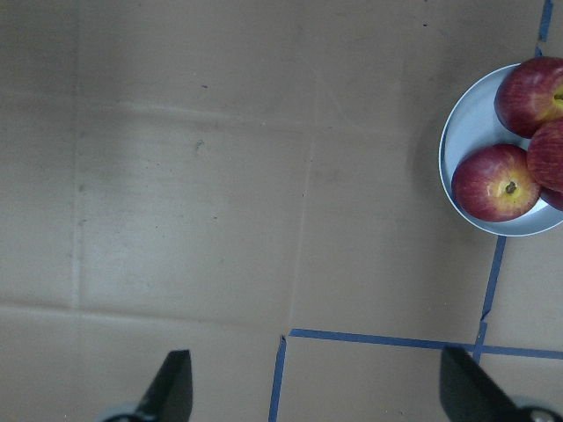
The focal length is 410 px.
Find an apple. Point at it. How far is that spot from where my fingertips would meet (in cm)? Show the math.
Where the fingertips would meet: pixel (314, 361), depth ≈ 16.0 cm
Apple: pixel (529, 100), depth ≈ 37.8 cm
Ahead = object depth - fingertip depth = 37.8 - 16.0 = 21.8 cm
Right of the fingertips ≈ 21.5 cm
Down from the fingertips ≈ -16.1 cm
Distance = √(ahead² + right² + down²) = √(21.8² + 21.5² + (-16.1)²) = 34.6 cm
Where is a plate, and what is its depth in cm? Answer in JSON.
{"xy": [471, 127], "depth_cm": 44.4}
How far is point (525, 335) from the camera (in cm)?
49.6
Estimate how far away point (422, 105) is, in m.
0.442
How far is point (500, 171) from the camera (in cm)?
39.0
